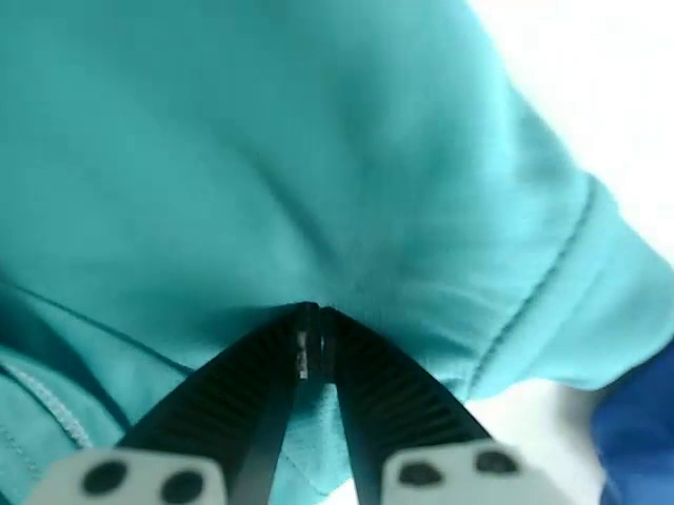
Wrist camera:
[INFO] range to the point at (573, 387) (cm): 13
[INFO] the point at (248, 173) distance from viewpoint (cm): 12
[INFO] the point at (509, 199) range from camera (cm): 11
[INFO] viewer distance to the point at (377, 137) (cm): 11
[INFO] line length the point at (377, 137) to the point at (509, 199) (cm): 3
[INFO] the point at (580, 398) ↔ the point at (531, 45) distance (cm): 9
